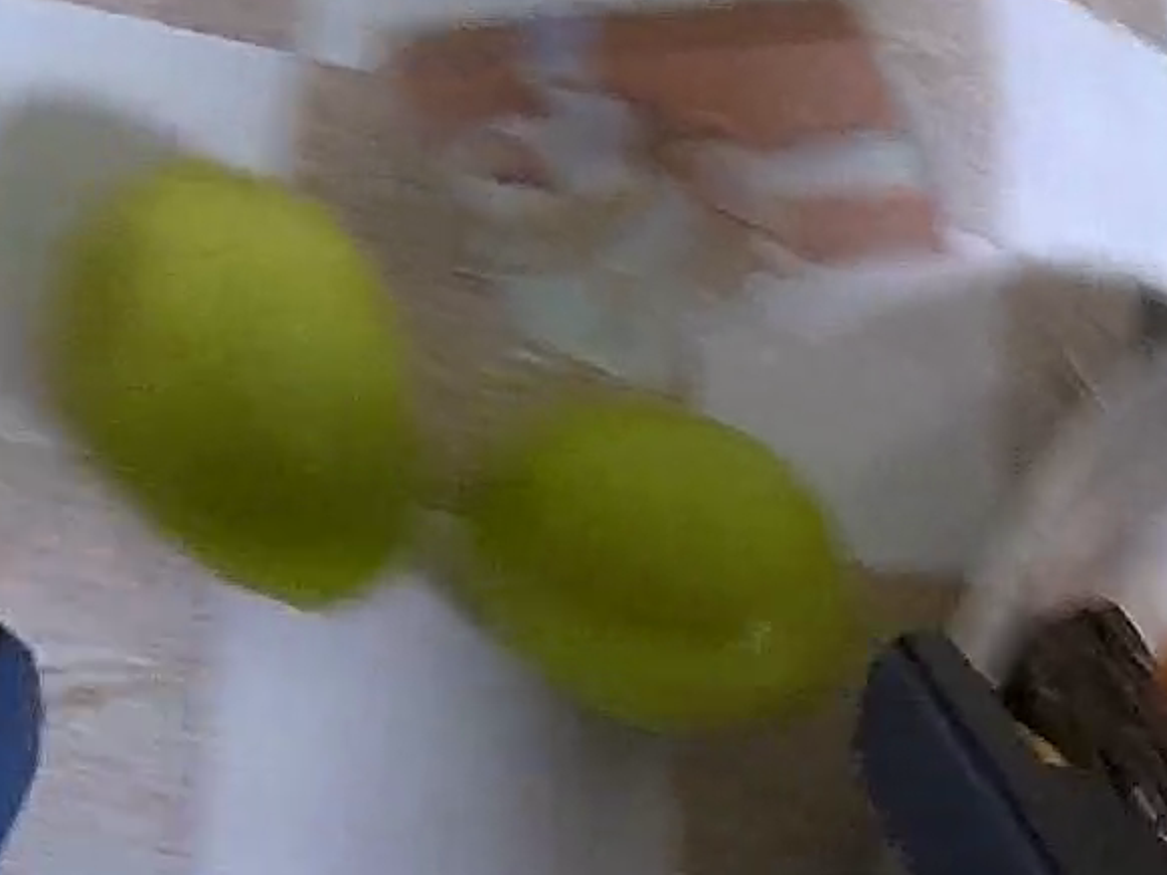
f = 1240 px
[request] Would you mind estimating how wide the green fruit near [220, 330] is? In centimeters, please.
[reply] Approx. 5.0cm
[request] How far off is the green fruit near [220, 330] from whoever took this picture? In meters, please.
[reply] Approx. 0.127m
